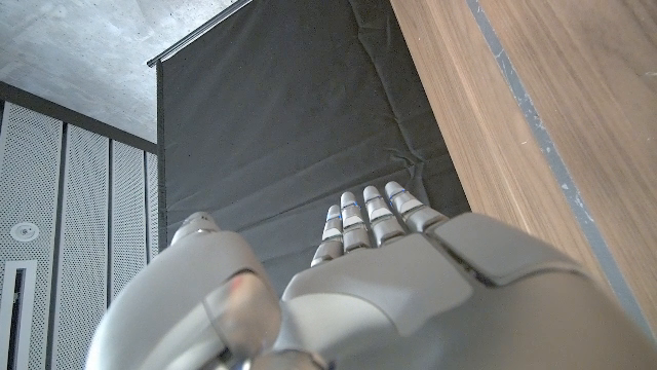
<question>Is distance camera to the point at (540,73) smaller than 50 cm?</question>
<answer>Yep</answer>
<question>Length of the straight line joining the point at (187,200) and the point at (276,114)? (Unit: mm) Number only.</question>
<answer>379</answer>
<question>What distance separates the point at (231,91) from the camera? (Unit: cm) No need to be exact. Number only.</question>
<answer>77</answer>
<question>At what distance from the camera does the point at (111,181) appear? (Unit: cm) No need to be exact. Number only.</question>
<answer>129</answer>
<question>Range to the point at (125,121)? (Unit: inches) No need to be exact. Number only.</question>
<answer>53</answer>
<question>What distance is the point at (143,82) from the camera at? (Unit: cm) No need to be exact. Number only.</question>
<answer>115</answer>
